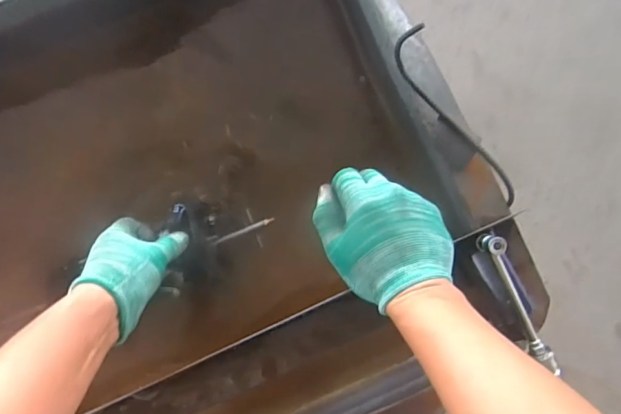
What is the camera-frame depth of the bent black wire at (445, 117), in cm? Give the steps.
Edge pixels: (409, 27), (511, 207)
Actual size parallel to the image plane ~ 20.6 cm
Size in the image = sqrt((511 - 409)**2 + (207 - 27)**2) = 207 px
Focal length ~ 440 px
Depth = focal length * actual size / size in the image = 440 * 20.6 / 207 = 43.8 cm
